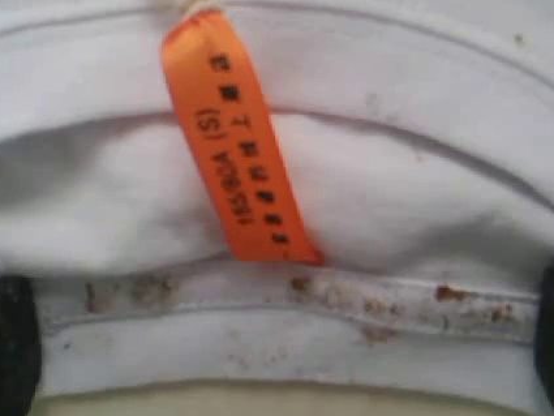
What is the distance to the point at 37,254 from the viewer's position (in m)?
0.121

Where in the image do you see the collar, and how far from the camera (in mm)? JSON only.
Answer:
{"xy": [387, 47], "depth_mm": 113}

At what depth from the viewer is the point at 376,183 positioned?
115mm

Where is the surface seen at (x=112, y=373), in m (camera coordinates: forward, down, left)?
(0.130, 0.032, 0.032)

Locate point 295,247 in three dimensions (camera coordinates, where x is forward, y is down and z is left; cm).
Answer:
(11.9, 0.7, -0.3)

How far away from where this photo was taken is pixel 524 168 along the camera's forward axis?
0.115 m

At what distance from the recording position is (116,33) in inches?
4.33

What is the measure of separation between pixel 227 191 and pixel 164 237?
0.018 metres

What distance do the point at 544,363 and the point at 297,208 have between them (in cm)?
5.3

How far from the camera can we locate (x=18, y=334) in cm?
11.3

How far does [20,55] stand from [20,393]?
5.8 centimetres

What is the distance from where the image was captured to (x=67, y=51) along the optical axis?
4.35 inches

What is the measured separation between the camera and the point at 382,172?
0.115 metres

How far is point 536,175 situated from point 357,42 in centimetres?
4.0

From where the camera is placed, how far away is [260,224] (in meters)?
0.116
